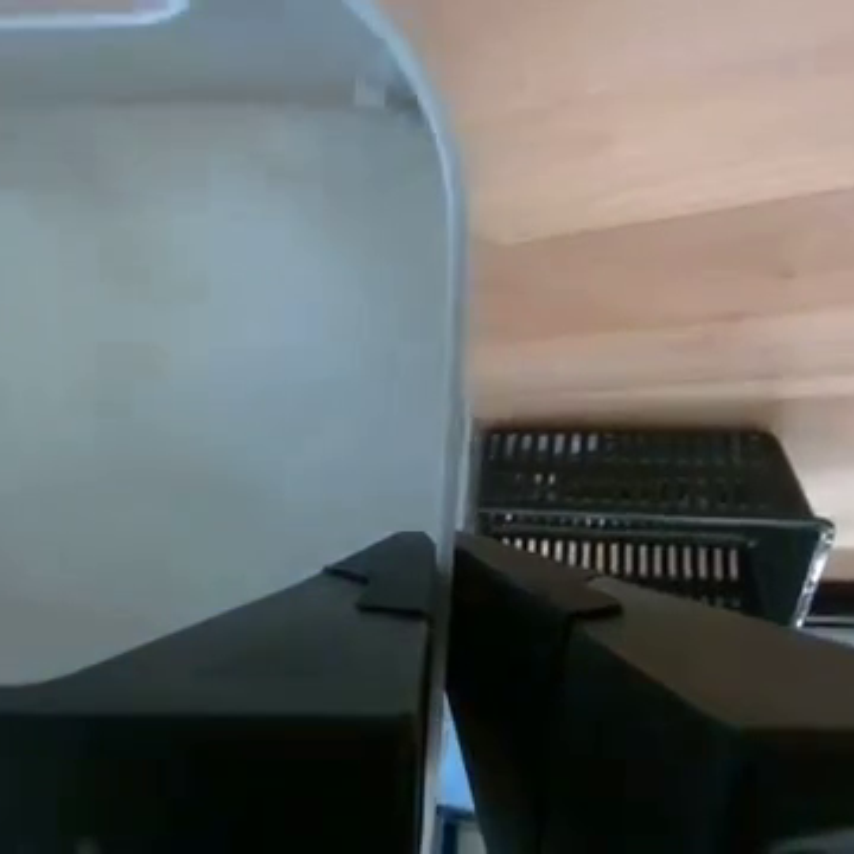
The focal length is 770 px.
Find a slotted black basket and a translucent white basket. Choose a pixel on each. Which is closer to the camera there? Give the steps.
Slotted black basket: pixel (670, 508), depth ≈ 29.0 cm
Translucent white basket: pixel (32, 252), depth ≈ 19.2 cm
Comparison: 19.2 < 29.0
Closer: translucent white basket
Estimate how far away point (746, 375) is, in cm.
28.8
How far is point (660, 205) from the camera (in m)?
0.237
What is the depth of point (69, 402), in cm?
19.7
